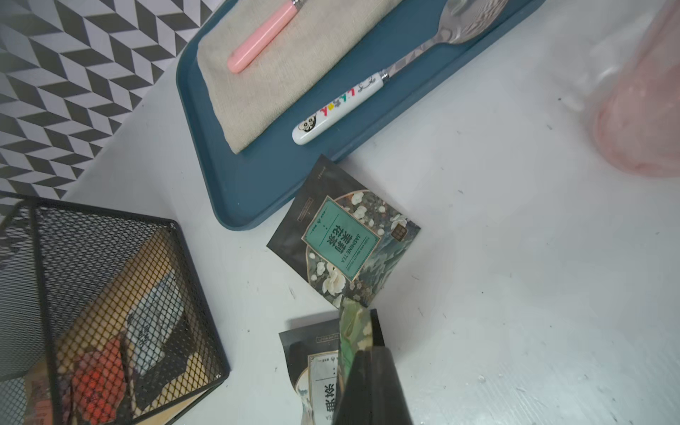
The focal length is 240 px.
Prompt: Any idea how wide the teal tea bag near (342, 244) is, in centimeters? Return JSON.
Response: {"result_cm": 9.2}

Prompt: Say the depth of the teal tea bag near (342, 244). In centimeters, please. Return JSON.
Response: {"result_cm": 17.7}

